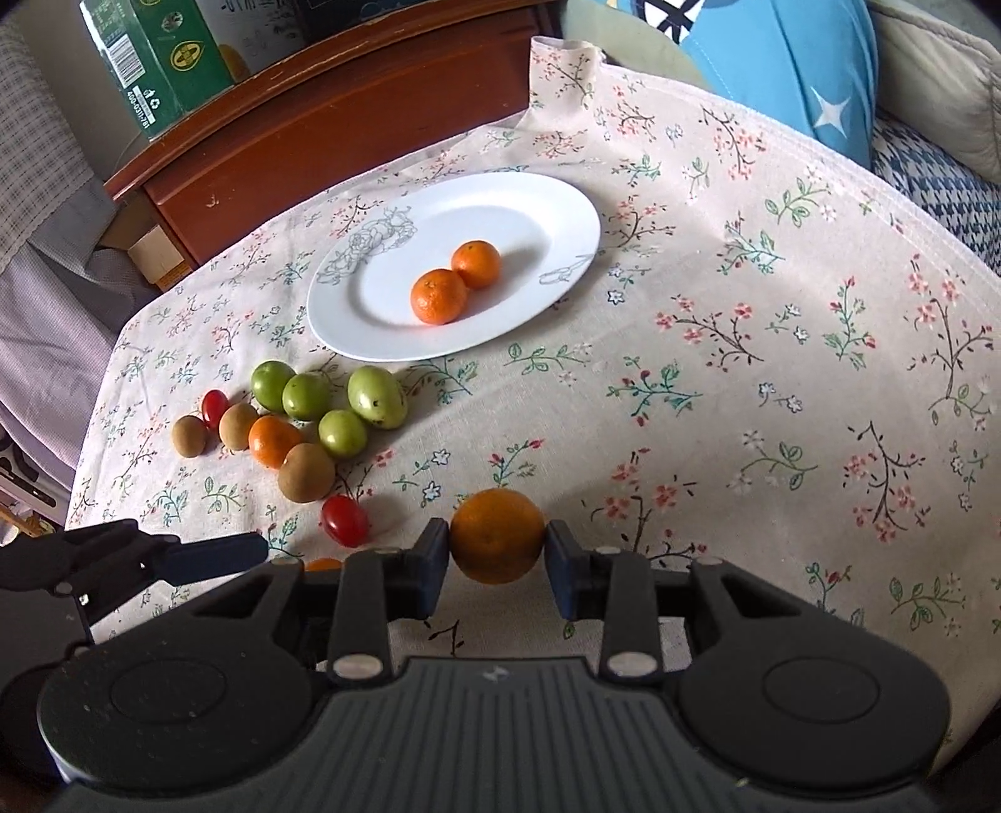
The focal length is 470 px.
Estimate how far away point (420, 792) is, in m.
0.036
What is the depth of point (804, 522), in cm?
15.3
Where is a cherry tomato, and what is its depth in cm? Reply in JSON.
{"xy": [342, 518], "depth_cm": 19.6}
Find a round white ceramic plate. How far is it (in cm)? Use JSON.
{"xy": [543, 227], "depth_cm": 29.7}
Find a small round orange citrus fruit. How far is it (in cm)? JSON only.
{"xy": [498, 529], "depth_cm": 13.3}
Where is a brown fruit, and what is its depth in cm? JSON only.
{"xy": [189, 436], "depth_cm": 26.0}
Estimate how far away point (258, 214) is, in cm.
41.5
